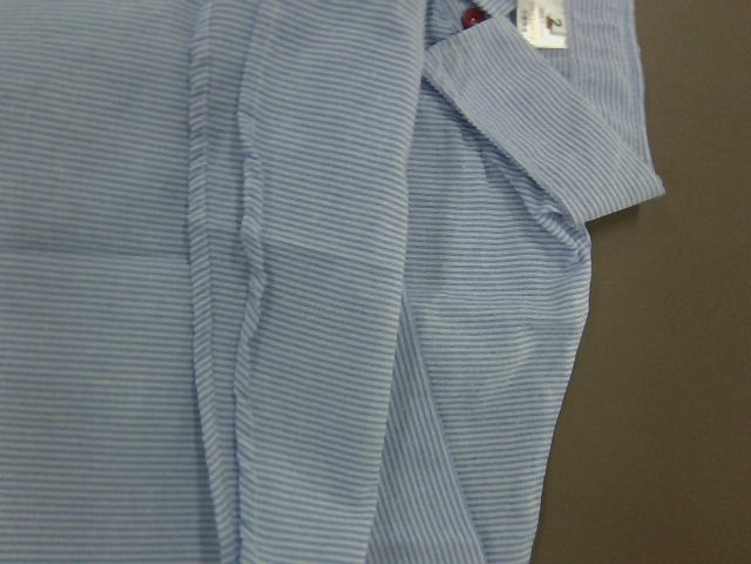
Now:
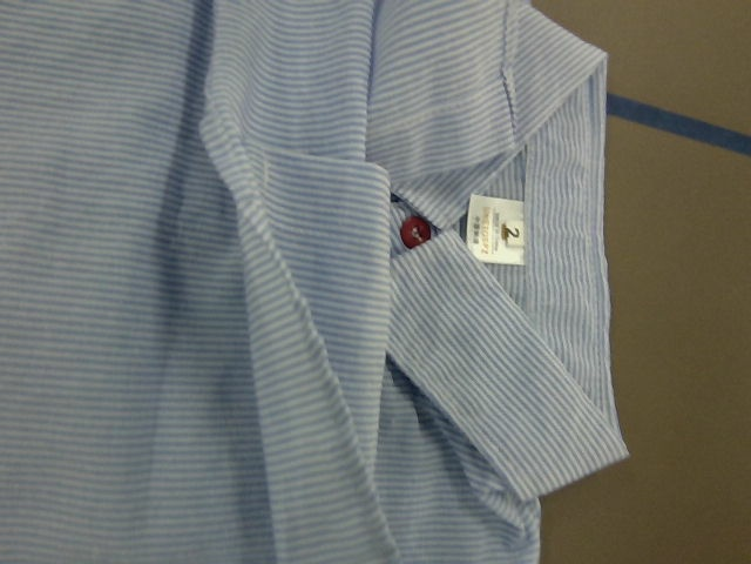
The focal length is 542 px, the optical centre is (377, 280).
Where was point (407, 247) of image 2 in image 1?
[467, 28]
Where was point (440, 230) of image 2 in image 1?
[494, 17]
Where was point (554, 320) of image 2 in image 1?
[595, 93]
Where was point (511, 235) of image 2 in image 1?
[554, 25]
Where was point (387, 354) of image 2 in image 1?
[457, 102]
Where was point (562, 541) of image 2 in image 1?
[611, 272]
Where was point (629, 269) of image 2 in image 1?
[659, 56]
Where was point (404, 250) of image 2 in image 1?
[464, 30]
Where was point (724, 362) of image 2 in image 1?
[749, 136]
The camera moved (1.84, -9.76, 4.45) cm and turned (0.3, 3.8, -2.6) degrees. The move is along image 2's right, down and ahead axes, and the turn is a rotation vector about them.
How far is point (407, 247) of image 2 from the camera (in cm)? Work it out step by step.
Match in image 1: (467, 28)
Lens distortion: small
Without the rotation = (467, 28) rotated by (-0.3, -3.8, 2.6) degrees = (441, 37)
Disparity in y = 37 - 247 = -210 px
Pixels from centre = 37 - 280 = -243 px
Depth = (focal length × move down - pixels from centre × move ahead) / disparity = (542 × (-9.76) - (-243) × 4.45) / (-210) = (-5289.92 - (-1081.35)) / (-210) = -4208.57 / (-210) = 20.0 cm
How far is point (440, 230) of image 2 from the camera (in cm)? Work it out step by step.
Match in image 1: (494, 17)
Lens distortion: small
Without the rotation = (494, 17) rotated by (-0.3, -3.8, 2.6) degrees = (468, 28)
Disparity in y = 28 - 230 = -202 px
Pixels from centre = 28 - 280 = -252 px
Depth = (focal length × move down - pixels from centre × move ahead) / disparity = (542 × (-9.76) - (-252) × 4.45) / (-202) = (-5289.92 - (-1121.4)) / (-202) = -4168.52 / (-202) = 20.6 cm
